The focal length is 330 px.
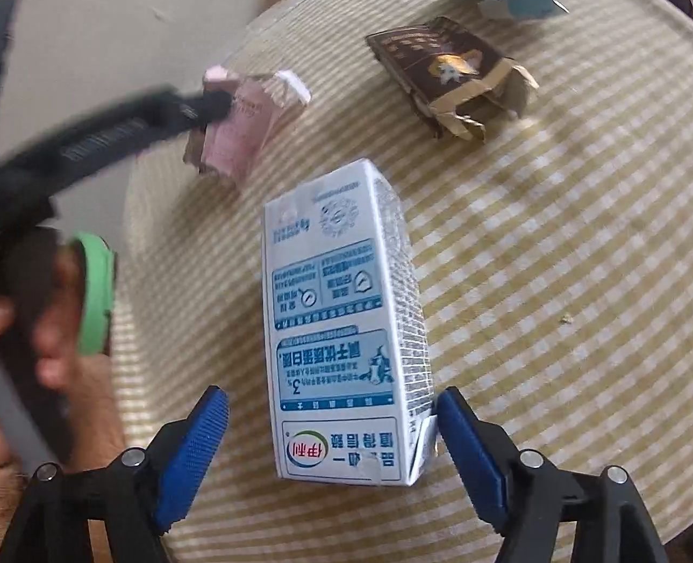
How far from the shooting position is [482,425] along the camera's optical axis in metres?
0.087

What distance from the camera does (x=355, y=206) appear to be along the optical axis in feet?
0.368

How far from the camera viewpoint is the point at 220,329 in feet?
0.615

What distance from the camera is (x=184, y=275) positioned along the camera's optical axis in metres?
0.220

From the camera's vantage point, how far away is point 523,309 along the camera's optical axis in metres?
0.113

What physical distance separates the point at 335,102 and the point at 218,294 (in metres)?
0.140

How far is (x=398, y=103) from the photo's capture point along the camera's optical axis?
16.2 centimetres

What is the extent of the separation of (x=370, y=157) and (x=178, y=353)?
0.577 feet

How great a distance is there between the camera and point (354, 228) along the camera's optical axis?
0.110 metres

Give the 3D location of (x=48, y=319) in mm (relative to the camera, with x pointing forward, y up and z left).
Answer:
(102, -14, 133)

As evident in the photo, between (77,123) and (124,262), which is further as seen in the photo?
(124,262)

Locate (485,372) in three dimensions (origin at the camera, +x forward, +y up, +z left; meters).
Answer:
(0.114, -0.033, -0.053)

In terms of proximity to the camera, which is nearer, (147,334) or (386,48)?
(386,48)

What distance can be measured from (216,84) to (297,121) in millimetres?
60

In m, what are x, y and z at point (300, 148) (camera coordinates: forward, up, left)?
(0.189, 0.081, 0.027)

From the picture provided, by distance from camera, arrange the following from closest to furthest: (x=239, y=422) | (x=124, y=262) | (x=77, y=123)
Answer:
(x=77, y=123) < (x=239, y=422) < (x=124, y=262)

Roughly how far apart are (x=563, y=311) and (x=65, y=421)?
0.735ft

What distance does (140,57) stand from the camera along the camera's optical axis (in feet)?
1.293

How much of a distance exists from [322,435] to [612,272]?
12.3 centimetres

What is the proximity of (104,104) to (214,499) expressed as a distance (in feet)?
2.005

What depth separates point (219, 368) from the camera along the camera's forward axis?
18.1cm

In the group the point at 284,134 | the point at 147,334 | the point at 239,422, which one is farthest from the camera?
the point at 147,334
